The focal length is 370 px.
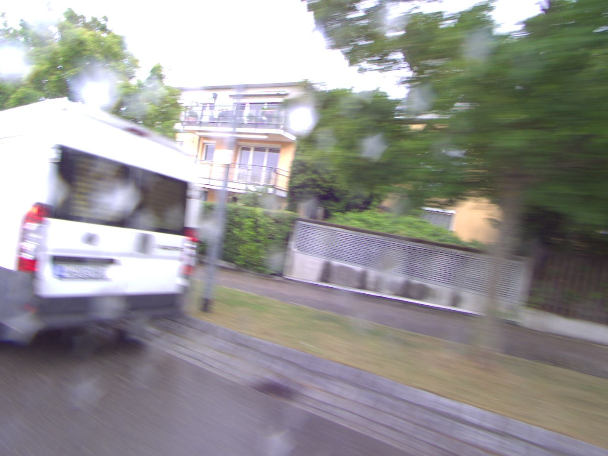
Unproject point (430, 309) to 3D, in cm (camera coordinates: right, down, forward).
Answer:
(312, 193, 930)

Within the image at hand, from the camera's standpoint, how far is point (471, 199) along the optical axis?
4.20 m

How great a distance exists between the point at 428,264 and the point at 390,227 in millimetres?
1779

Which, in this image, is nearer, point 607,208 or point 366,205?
point 607,208

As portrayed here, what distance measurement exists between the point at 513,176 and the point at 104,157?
4.40m

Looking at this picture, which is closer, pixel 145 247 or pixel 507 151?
pixel 507 151

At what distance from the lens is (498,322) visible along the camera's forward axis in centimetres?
420

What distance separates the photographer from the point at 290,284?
35.3 feet

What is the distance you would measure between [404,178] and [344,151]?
2.94 ft

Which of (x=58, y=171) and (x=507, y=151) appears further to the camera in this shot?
(x=58, y=171)

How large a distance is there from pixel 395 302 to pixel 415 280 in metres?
0.76

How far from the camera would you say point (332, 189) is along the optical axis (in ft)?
40.0

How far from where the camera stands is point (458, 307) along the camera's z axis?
29.6ft

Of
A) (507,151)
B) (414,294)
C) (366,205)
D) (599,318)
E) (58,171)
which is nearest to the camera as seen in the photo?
(507,151)

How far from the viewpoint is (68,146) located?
3511mm

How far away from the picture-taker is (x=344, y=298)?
965 cm

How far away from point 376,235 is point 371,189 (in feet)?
13.7

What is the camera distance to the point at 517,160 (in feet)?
12.6

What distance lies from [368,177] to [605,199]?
10.1 ft

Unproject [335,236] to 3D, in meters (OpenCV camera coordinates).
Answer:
(0.89, 0.23, 10.68)

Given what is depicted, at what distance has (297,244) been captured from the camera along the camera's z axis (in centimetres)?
1127

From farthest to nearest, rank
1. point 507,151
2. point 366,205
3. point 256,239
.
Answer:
point 366,205
point 256,239
point 507,151

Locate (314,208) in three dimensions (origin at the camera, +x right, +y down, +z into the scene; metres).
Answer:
(0.34, -0.65, 12.93)
